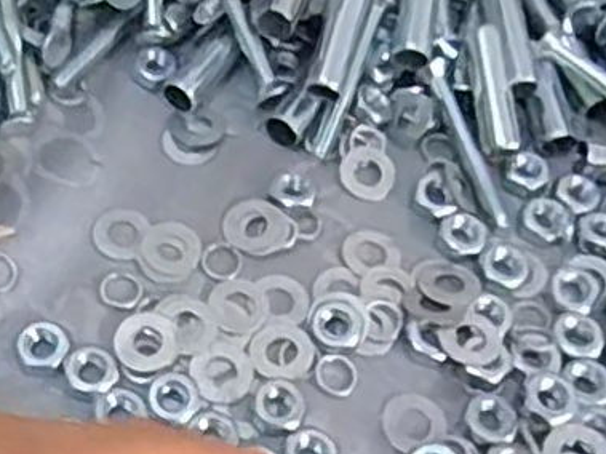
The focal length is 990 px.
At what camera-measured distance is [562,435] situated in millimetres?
253

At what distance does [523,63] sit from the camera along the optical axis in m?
0.309

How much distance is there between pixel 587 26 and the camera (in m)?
0.325

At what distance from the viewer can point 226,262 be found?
27.0cm

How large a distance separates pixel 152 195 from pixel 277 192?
0.035 metres

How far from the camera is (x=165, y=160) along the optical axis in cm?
28.6

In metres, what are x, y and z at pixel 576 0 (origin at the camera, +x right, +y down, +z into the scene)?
(0.085, -0.071, 0.324)

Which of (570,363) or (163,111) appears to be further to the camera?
(163,111)

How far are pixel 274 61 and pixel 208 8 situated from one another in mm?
26

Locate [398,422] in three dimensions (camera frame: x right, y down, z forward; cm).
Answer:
(2.4, 5.0, 25.5)

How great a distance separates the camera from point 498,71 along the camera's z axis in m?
0.301

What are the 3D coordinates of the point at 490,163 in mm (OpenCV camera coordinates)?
(55, -19, 302)

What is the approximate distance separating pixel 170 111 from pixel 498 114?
0.096 meters

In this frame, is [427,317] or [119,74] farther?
[119,74]

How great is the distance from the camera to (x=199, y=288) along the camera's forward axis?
0.264 m

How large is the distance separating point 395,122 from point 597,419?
0.104 meters

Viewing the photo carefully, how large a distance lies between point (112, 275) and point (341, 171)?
7.6 centimetres

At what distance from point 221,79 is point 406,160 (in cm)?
6.1

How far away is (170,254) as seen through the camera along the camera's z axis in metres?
0.268

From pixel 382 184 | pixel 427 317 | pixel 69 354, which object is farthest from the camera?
pixel 382 184

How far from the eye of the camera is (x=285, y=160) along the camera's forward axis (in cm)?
29.5

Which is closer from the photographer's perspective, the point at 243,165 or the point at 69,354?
the point at 69,354

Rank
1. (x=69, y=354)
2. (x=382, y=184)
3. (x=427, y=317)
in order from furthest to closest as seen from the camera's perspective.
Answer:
(x=382, y=184) → (x=427, y=317) → (x=69, y=354)
